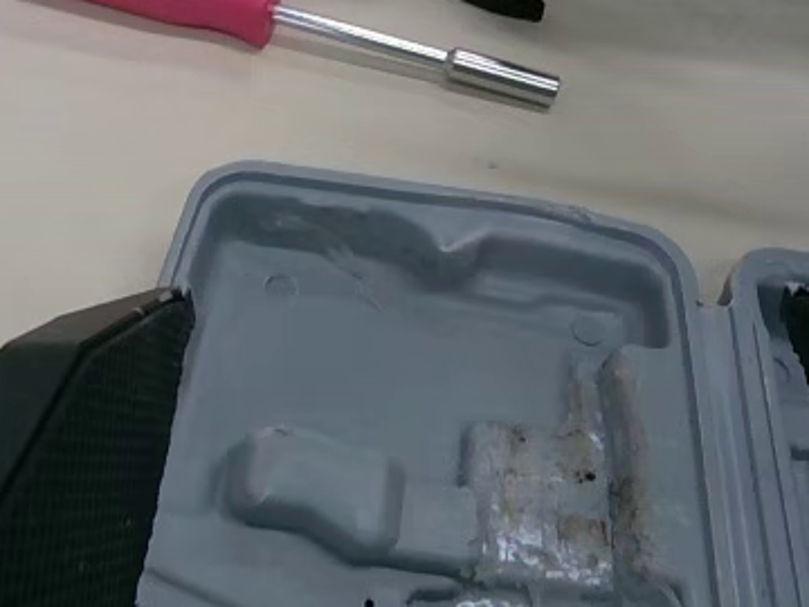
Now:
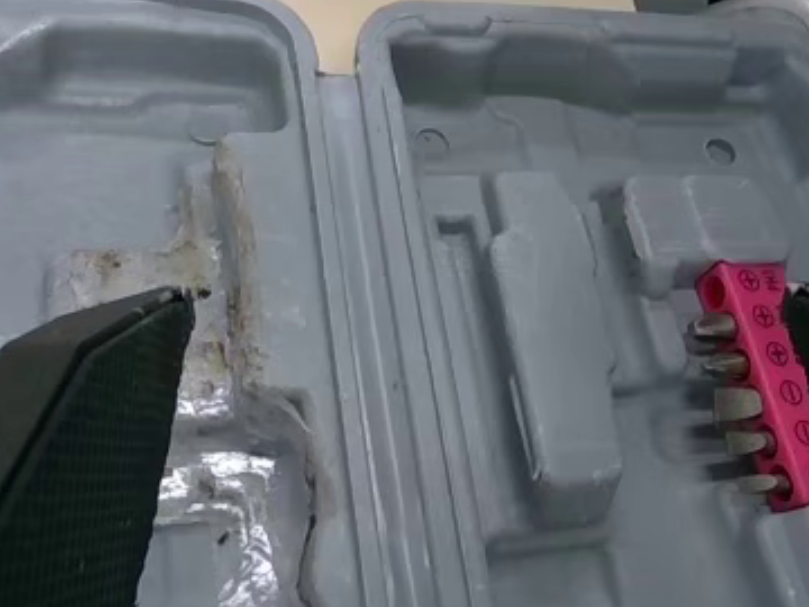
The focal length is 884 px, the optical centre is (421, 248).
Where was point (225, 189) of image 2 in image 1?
[620, 394]
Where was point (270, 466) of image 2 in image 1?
out of view
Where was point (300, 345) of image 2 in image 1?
[673, 539]
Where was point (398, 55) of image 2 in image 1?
[763, 294]
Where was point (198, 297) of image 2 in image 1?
[586, 479]
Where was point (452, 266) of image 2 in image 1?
[804, 491]
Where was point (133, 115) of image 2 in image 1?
[536, 313]
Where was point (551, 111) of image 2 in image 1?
out of view
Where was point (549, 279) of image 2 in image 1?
out of view
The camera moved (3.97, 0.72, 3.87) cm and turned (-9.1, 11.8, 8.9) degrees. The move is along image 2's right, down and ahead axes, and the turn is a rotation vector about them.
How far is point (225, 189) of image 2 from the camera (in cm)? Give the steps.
Match in image 1: (620, 394)
Lens distortion: small
Without the rotation = (620, 394) rotated by (9.1, -11.8, -8.9) degrees = (442, 233)
Parallax in x = 442 − 225 = 217 px
Pixels from centre = 442 − 421 = 21 px
Depth = (focal length × move right − pixels from centre × move ahead) / parallax = (884 × 3.97 − 21 × 3.87) / 217 = (3509.48 − 81.27) / 217 = 3428.21 / 217 = 15.8 cm
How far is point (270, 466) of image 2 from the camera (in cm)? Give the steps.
Match in image 1: out of view, so can't triangulate
Depth ≈ 14.3 cm
